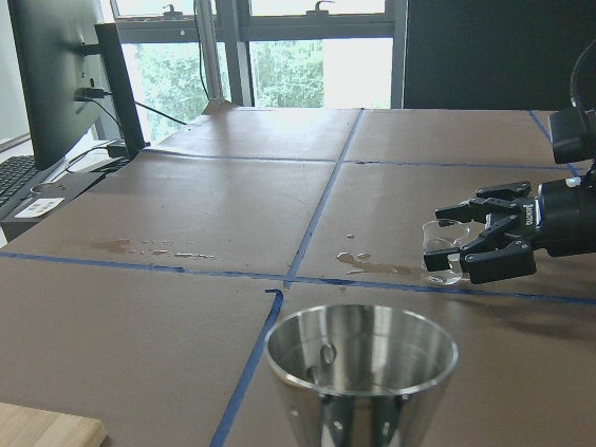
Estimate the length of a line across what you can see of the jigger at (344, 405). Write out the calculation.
Real size ≈ 6.0 cm
Edge pixels: (284, 405), (436, 405)
Size in pixels = 436 - 284 = 152 px
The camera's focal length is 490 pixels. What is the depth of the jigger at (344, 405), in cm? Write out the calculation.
Distance = focal length × real size / size in pixels = 490 × 6.0 / 152 = 19.3 cm
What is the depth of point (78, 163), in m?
1.205
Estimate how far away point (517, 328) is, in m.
0.474
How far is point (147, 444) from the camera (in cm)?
37.1
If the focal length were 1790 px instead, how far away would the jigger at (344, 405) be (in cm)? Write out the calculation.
Distance = focal length × real size / size in pixels = 1790 × 6.0 / 152 = 70.7 cm
